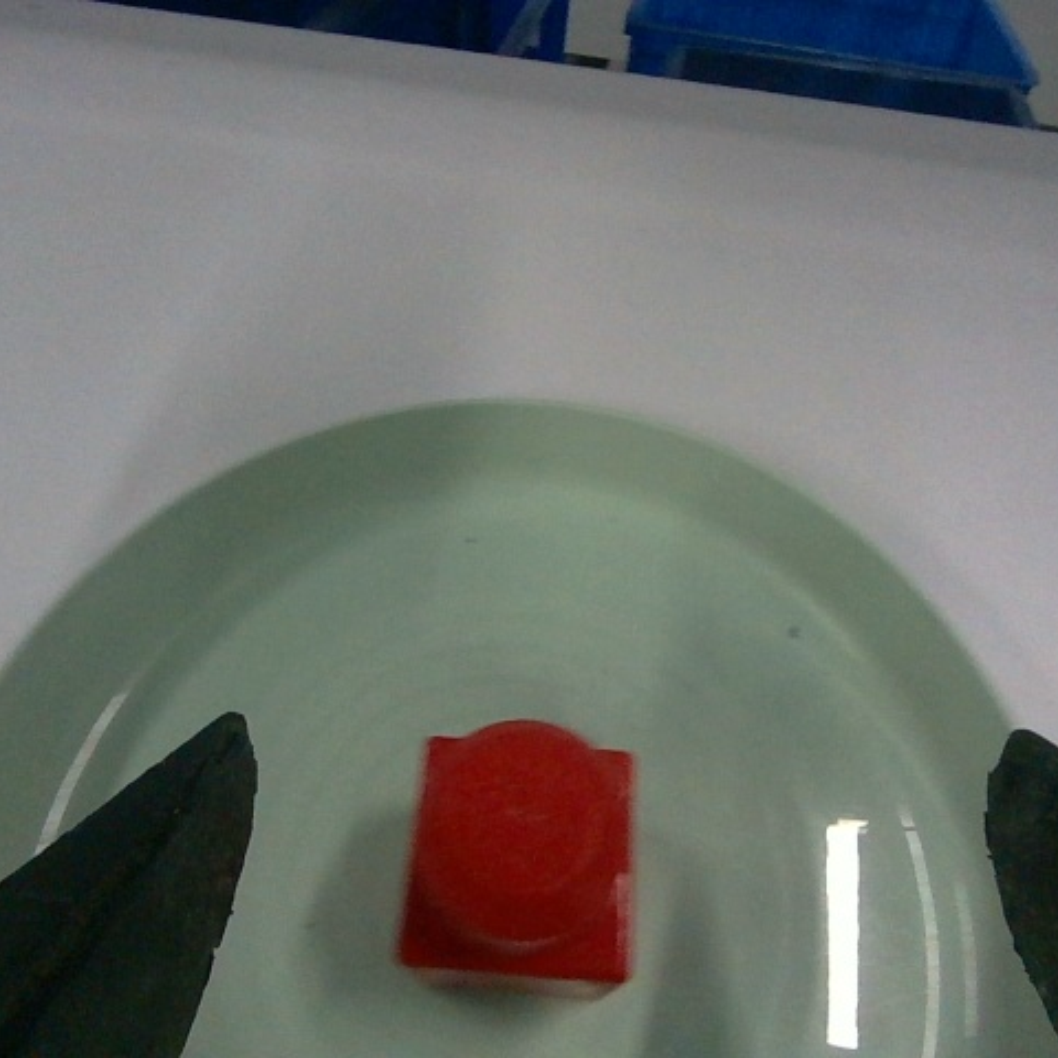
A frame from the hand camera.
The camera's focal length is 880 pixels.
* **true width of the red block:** 2.7 cm
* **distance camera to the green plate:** 17.0 cm
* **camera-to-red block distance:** 9.8 cm
